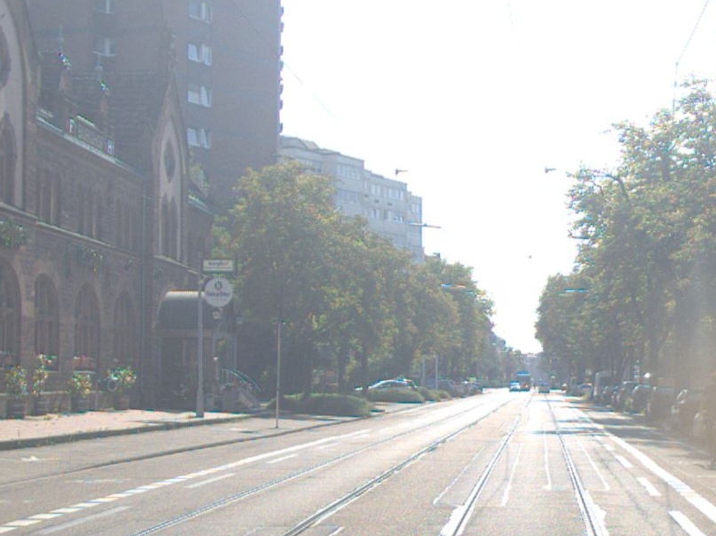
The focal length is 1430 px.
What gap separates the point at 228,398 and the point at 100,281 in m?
7.71

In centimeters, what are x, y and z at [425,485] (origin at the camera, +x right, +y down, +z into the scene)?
(96, 298, 2052)

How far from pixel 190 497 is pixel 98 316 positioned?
30480mm

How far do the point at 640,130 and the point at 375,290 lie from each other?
1624 centimetres

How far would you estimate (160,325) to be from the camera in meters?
53.9

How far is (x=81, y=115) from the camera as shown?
51.4 m

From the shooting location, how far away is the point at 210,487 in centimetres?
2047

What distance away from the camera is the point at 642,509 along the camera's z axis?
16.4m

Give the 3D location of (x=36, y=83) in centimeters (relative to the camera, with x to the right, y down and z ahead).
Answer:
(-876, -484, 4158)

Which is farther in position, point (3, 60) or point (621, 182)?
point (621, 182)

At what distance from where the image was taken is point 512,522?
1523 centimetres

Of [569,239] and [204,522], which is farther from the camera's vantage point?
[569,239]

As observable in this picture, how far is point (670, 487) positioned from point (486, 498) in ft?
11.0

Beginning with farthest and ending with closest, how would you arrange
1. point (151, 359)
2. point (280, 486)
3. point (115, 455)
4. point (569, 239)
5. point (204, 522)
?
point (569, 239)
point (151, 359)
point (115, 455)
point (280, 486)
point (204, 522)

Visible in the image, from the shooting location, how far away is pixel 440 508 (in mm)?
16806

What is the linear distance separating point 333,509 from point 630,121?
132 ft

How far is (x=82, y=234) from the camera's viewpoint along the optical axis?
47.0 meters

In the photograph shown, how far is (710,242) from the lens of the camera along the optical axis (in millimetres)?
35589

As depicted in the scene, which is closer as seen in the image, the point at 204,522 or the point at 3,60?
the point at 204,522

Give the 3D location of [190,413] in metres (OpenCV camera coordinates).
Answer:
(-5.62, 4.72, 49.53)

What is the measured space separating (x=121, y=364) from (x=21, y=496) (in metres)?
31.8

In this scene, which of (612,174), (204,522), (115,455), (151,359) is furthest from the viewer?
(612,174)

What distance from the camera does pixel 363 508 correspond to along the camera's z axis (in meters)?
16.9
